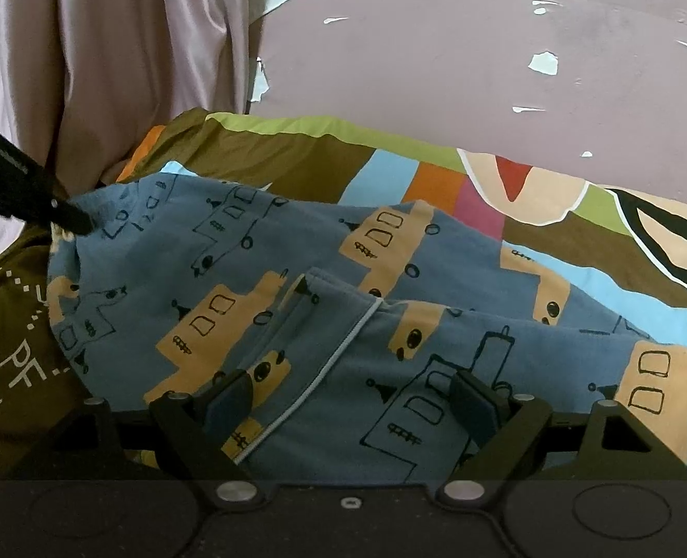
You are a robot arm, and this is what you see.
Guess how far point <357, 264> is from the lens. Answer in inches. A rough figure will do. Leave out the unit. 9
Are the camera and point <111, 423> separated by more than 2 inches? yes
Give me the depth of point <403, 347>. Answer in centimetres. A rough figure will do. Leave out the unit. 17
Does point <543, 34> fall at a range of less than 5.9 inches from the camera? no
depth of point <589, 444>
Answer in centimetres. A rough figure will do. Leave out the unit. 6
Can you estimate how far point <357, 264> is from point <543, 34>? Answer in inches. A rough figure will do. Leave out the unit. 11
